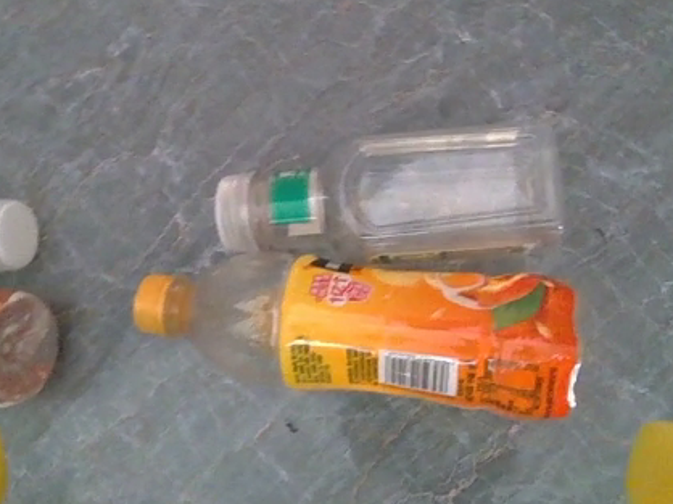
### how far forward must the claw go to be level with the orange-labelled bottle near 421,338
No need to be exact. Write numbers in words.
One hundred forty-five millimetres.

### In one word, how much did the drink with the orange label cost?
Unknown

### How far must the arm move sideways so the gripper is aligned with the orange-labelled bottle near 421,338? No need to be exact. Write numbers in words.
Right forty-four millimetres.

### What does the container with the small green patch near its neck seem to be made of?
It seems to be made of clear plastic.

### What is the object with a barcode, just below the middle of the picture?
A bottle with an orange label

